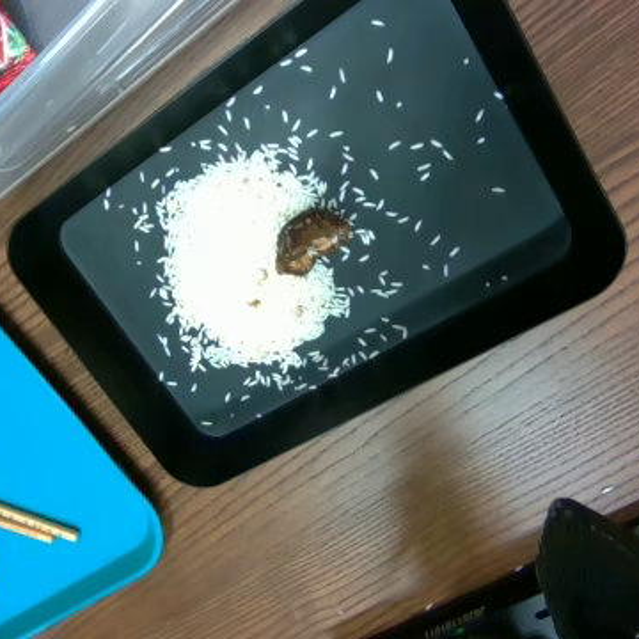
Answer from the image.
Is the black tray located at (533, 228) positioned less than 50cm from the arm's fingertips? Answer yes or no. yes
